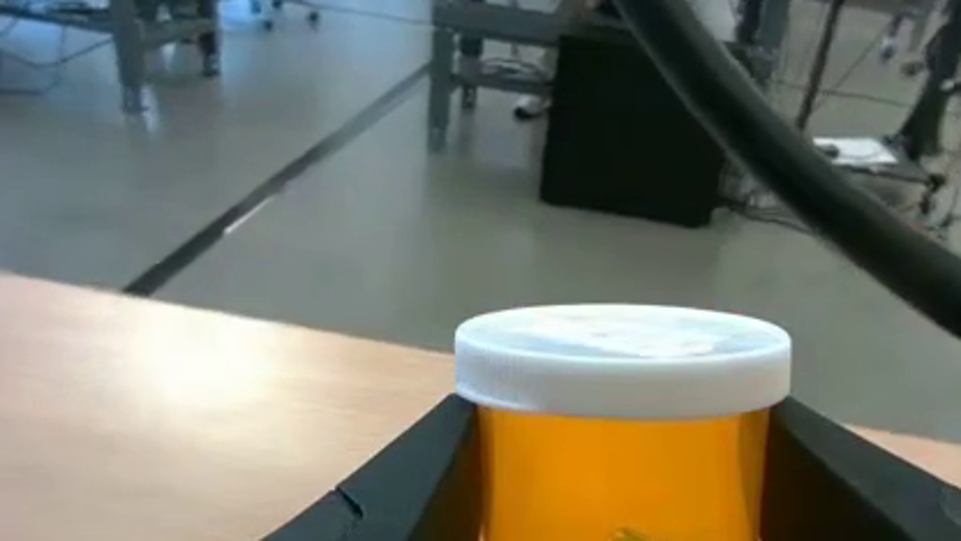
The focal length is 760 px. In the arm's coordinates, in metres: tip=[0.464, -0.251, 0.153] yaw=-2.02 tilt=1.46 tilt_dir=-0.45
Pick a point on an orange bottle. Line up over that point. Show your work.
Orange bottle: pixel (624, 507)
Going straight down, the gripper lands at: (634, 435)
Error right in the picture ≈ -0.003 m
Error up in the picture ≈ -0.021 m
Picture right, in the arm's axes = (cos(yaw), sin(yaw)) = (cos(-2.02), sin(-2.02)) = (-0.434, -0.901)
Picture up, in the arm's axes = (-sin(yaw), cos(yaw)) = (0.901, -0.434)
Move = error right × picture right + error up × picture up = -0.003 × (-0.434, -0.901) + (-0.021) × (0.901, -0.434) = (-0.018, 0.012) m
New position = tip + move = (0.464, -0.251) + (-0.018, 0.012) = (0.446, -0.239) m
Distance to move = √((-0.018)² + 0.012²) = 0.022 m
Lined up before moving (within 0.02 m)? 0.022 ≥ 0.02, so no
